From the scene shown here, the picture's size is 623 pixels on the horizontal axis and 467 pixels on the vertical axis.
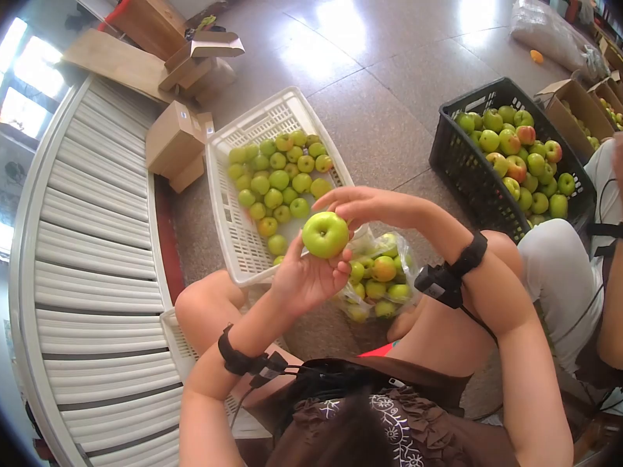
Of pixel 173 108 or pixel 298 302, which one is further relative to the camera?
pixel 173 108

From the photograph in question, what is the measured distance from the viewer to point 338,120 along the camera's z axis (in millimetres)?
903

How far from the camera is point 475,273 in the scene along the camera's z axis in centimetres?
23.5

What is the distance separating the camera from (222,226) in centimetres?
63.7

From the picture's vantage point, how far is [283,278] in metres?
0.301

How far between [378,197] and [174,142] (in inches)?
39.17

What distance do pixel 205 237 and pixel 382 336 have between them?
842 mm

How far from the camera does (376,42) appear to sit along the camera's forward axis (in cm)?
94.7

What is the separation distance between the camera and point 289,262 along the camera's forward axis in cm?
30.9

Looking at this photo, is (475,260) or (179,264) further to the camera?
(179,264)

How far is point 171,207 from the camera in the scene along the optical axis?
3.637 feet

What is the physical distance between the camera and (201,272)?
95.6cm

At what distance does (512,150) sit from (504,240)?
1.178 feet

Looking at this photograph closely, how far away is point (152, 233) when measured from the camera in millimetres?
828

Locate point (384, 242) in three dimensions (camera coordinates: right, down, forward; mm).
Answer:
(203, 27, 641)

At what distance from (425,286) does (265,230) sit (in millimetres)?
605

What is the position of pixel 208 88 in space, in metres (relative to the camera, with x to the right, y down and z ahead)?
(-0.658, -0.903, 1.199)

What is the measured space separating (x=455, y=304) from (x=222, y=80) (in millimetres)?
1611

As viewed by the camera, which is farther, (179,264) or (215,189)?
(179,264)

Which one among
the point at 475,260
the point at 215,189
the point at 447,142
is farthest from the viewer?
the point at 215,189

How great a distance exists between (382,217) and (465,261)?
116mm

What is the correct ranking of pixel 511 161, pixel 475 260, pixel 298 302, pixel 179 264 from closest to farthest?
pixel 475 260
pixel 298 302
pixel 511 161
pixel 179 264

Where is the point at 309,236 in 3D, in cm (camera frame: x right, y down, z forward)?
(-0.3, 0.4, 30.0)
